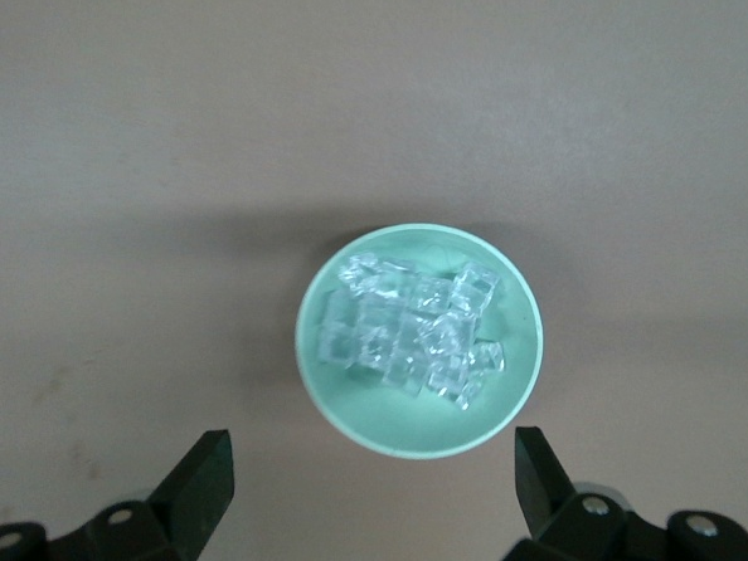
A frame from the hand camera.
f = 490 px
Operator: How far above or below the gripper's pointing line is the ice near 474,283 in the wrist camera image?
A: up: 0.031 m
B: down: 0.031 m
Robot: A
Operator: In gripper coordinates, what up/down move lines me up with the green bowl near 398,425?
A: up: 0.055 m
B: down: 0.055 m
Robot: B
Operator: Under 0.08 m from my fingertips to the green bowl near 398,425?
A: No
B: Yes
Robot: A
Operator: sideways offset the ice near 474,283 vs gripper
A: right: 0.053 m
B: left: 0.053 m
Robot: A
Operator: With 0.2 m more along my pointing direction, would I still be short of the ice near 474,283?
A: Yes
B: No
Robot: B
